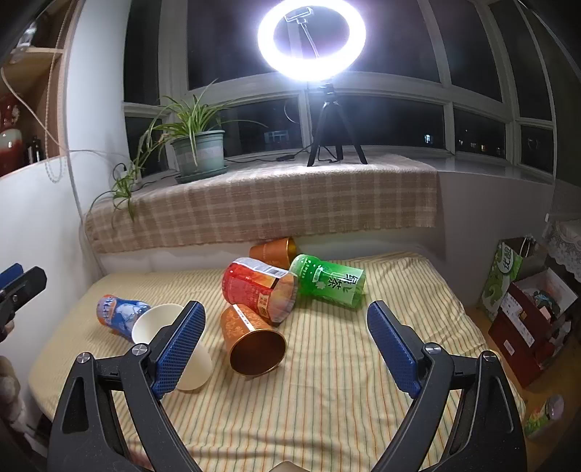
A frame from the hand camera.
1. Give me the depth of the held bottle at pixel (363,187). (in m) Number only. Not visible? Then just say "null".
null
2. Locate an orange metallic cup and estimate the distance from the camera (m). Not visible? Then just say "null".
(252,343), 0.272 metres
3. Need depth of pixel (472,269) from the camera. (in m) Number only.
0.484
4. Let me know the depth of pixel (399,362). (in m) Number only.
0.070
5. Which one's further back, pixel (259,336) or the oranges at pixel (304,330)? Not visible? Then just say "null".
null
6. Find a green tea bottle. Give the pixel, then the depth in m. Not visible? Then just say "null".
(327,281), 0.329 metres
